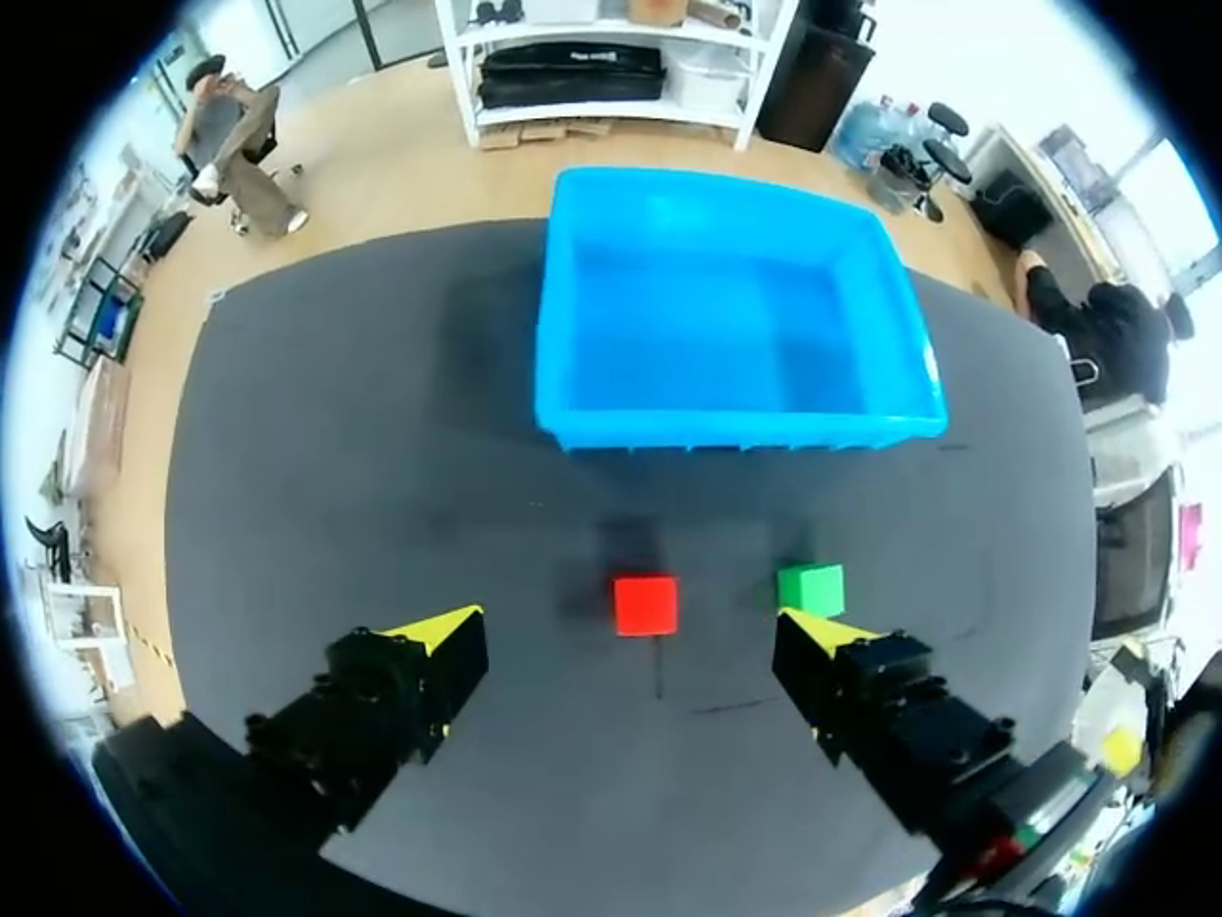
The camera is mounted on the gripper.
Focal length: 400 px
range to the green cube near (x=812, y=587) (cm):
19.9
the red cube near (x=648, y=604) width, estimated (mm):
33
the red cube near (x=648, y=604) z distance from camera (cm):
19.2
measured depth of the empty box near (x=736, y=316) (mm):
255
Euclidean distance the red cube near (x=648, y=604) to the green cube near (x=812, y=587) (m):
0.092
